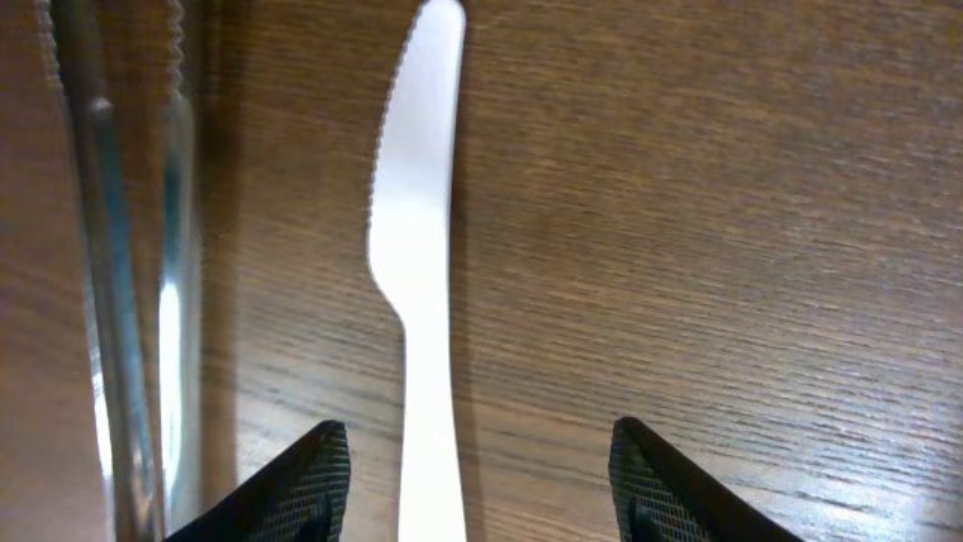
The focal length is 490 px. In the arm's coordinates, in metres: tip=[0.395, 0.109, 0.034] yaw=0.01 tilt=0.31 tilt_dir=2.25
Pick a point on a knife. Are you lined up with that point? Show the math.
Knife: at (413, 163)
Going straight down, the gripper lands at: (511, 358)
Offset right in the image ≈ -0.027 m
Offset up in the image ≈ 0.053 m
Image right, in the arm's axes = (cos(yaw), sin(yaw)) = (cos(0.01), sin(0.01)) = (1.000, 0.010)
Image up, in the arm's axes = (-sin(yaw), cos(yaw)) = (-0.010, 1.000)
Move = offset right × image right + offset up × image up = -0.027 × (1.000, 0.010) + 0.053 × (-0.010, 1.000) = (-0.028, 0.053) m
Target = tip + move = (0.395, 0.109) + (-0.028, 0.053) = (0.367, 0.162) m
Distance to move = √((-0.028)² + 0.053²) = 0.060 m
Lined up (within 0.02 m)? 0.060 ≥ 0.02, so no
